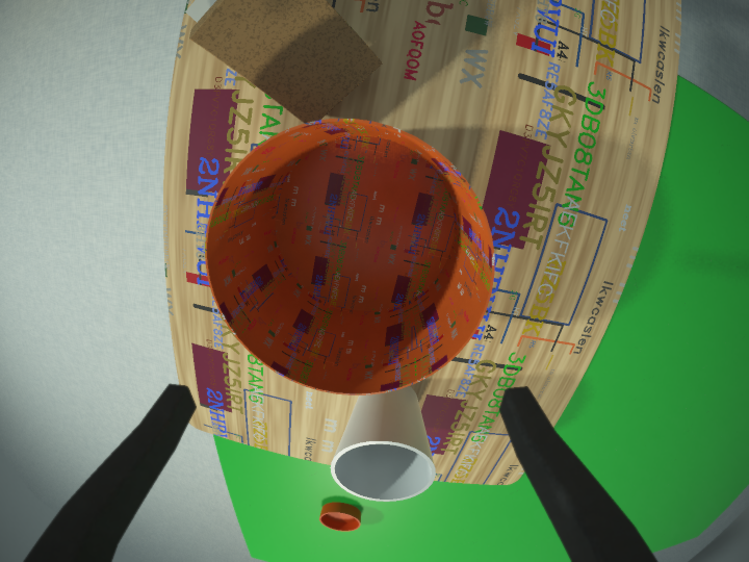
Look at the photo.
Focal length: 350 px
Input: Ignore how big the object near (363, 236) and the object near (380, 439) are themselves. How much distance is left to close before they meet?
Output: Roughly 5.2cm.
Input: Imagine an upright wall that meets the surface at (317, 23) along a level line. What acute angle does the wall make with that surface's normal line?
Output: Roughly 42°.
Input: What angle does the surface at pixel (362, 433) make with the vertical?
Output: Roughly 8°.
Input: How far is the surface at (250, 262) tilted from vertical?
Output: Roughly 3°.
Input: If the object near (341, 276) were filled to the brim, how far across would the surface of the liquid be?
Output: Roughly 13.9cm.
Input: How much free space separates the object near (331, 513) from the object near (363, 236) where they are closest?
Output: Roughly 27.8cm.
